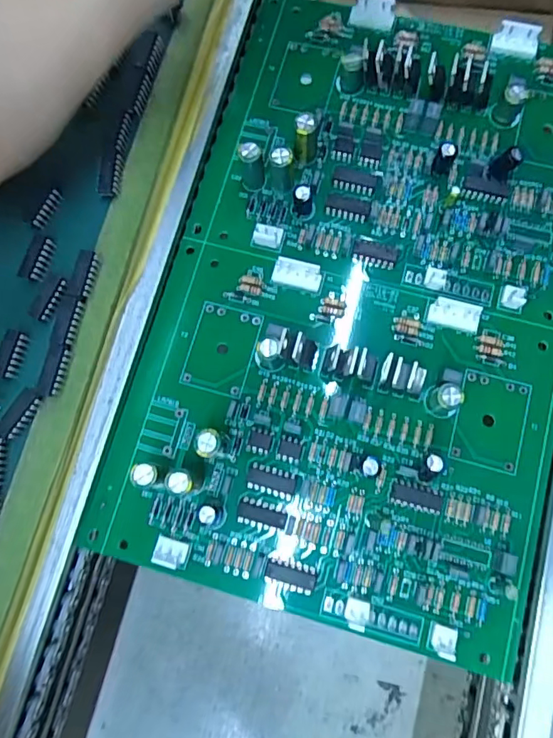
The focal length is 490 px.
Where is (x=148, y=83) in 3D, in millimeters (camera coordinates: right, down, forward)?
(-54, -121, 208)

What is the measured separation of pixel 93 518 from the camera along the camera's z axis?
19.0 cm

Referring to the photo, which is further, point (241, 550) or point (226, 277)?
point (226, 277)

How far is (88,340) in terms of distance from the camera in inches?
7.45

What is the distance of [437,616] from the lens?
0.177m

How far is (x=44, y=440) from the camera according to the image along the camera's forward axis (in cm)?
18.2

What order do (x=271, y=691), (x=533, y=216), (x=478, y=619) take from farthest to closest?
(x=271, y=691)
(x=533, y=216)
(x=478, y=619)

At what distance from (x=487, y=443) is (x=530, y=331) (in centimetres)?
4.9

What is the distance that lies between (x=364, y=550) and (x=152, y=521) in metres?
0.081

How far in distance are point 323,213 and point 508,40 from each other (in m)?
0.116

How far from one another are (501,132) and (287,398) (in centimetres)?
14.9

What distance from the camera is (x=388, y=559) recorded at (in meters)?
0.182

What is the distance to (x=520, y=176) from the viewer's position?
0.209 metres

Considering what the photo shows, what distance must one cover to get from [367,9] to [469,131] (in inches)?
2.92

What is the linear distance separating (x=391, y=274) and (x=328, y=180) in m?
0.049

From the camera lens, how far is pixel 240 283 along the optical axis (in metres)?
0.204

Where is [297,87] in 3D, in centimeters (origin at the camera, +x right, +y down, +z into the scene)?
(1.0, -12.8, 22.5)

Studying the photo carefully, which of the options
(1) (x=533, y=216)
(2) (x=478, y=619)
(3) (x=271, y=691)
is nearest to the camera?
(2) (x=478, y=619)

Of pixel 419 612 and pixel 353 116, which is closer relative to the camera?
pixel 419 612

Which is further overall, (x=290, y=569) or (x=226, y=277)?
(x=226, y=277)

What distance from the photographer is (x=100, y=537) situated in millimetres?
189

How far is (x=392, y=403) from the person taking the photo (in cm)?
19.3

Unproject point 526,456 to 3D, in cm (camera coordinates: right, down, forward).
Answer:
(9.5, 3.3, 18.8)
